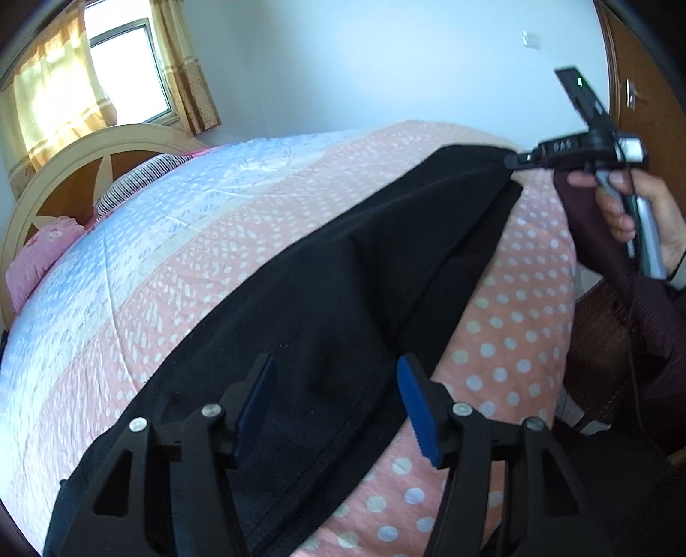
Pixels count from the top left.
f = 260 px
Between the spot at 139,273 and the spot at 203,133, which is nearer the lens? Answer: spot at 139,273
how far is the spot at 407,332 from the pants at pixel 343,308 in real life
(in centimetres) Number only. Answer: 4.6
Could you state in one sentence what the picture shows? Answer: The picture shows a black garment laid out on a bed, with one hand-held gripper at its far end and the jaws of another in the foreground.
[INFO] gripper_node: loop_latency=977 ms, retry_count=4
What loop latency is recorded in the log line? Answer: 977 ms
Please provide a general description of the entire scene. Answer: The photo shows a bedroom in which a black garment lies stretched across a bed with pink and blue bedding. A hand at the right holds a gripper device that meets the far end of the garment, while the black and blue jaws of another gripper appear in the foreground. Pillows, a curved headboard and a curtained window are visible at the left, and a door stands at the right.
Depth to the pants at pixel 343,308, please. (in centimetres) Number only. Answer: 17.9
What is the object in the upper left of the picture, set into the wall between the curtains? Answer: A window.
